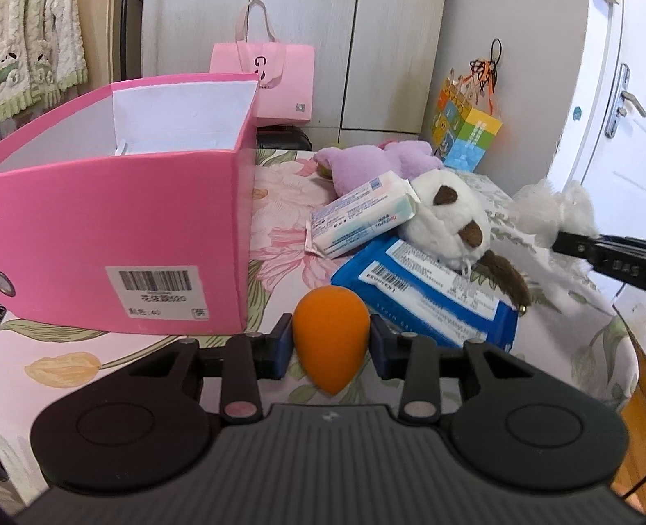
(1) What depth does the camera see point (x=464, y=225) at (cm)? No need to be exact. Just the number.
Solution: 20
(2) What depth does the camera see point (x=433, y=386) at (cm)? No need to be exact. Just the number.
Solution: 7
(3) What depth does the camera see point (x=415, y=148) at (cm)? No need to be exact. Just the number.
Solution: 26
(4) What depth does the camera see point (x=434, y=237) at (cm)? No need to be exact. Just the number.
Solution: 21
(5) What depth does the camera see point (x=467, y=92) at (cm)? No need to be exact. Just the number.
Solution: 69
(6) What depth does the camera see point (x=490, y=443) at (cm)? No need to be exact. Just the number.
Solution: 5
